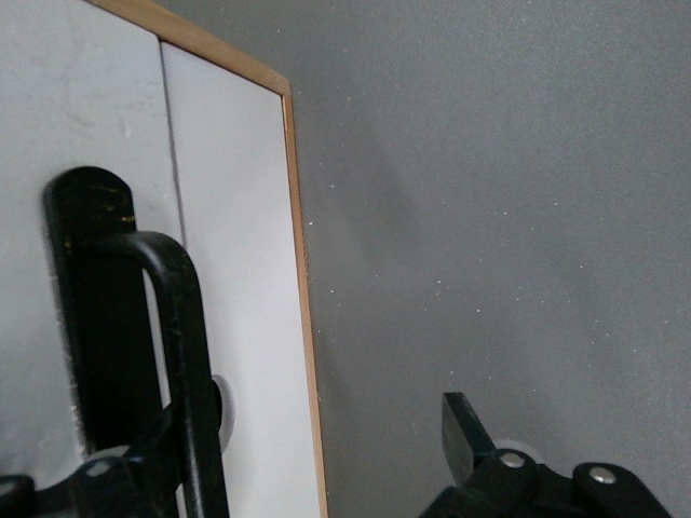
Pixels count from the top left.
> I want to know how far the black handle near <174, 357> is from the camera.
~12.5 cm
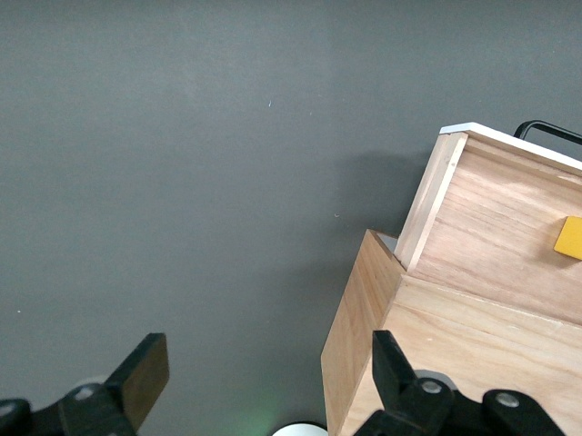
> I want to know how far the box near <436, 362> is from the camera.
~40.6 cm
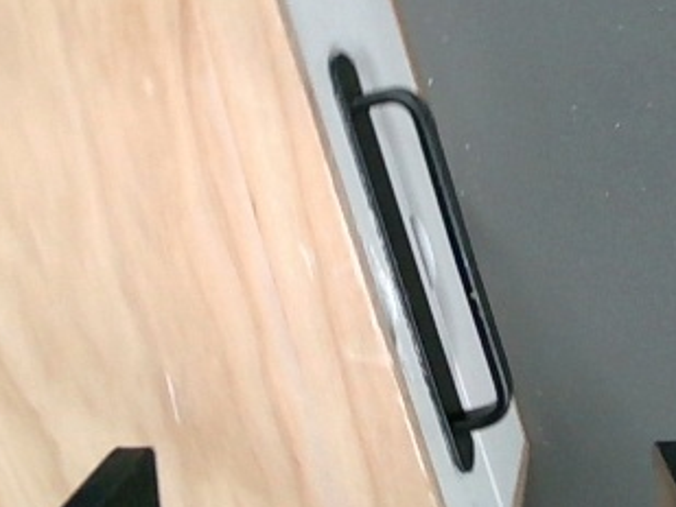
> I want to know how far the spot at pixel <259, 103> is from the camera.
~33.7 cm
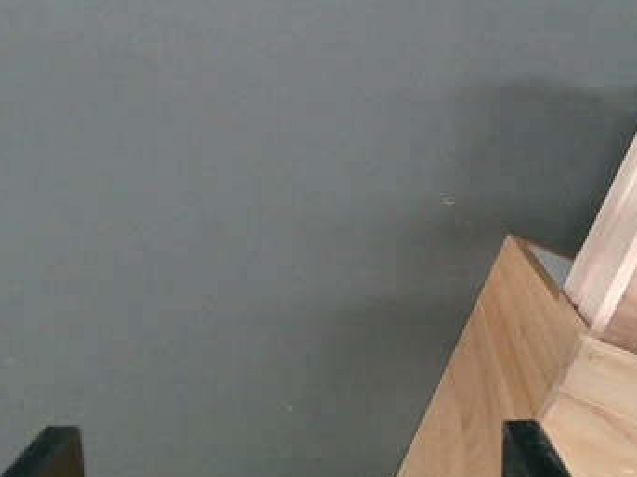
> I want to know how far the box near <485, 435> is from the camera.
~47.4 cm
